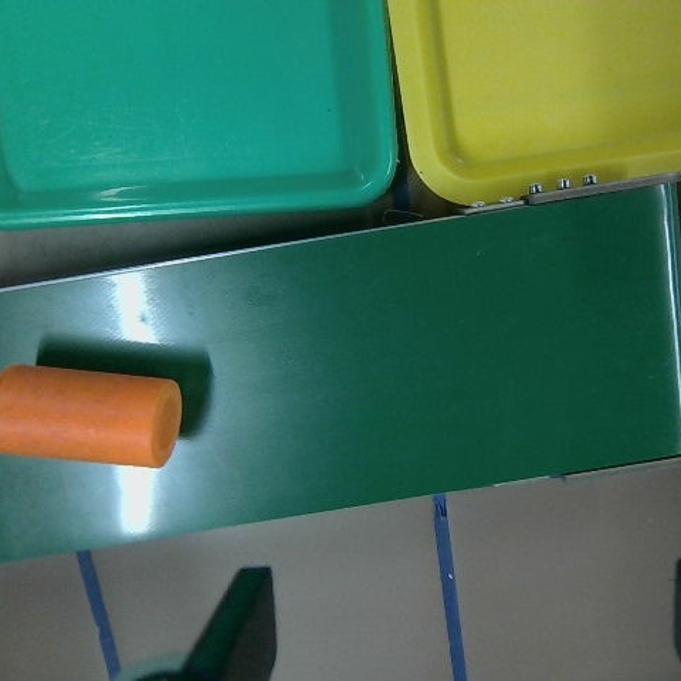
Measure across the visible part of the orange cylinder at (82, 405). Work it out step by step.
Real span ≈ 4.4 cm
Endpoints: (78, 458), (86, 371)
Apparent span = √((86 - 78)² + (458 - 371)²) = 87 px
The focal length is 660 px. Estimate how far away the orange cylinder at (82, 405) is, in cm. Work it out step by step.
Distance from the camera = focal length · real span / apparent span = 660 · 4.4 / 87 = 33.4 cm
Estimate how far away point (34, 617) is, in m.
0.456
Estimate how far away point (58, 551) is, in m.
0.370
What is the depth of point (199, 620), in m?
0.461
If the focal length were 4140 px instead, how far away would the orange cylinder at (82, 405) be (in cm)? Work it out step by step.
Distance from the camera = focal length · real span / apparent span = 4140 · 4.4 / 87 = 209.4 cm
